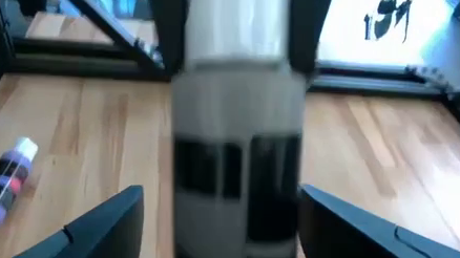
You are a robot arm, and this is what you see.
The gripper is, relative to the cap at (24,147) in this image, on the right.
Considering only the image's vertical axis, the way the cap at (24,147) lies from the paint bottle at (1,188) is up.
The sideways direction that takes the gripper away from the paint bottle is right.
